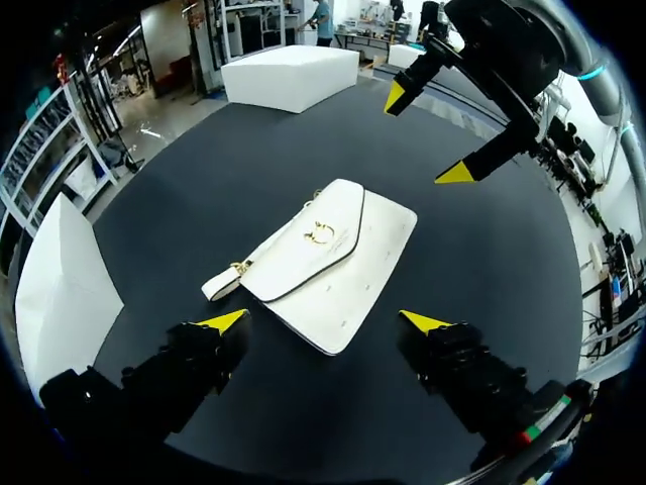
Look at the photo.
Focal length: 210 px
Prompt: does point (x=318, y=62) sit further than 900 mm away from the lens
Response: no

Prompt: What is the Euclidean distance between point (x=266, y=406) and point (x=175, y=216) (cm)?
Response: Best guess: 33.8 cm.

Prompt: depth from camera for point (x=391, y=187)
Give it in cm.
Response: Depth: 36.5 cm.

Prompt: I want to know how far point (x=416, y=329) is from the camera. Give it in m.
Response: Around 0.085 m.

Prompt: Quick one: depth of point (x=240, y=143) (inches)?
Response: 16.8 in.

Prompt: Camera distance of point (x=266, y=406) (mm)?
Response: Maybe 187 mm.

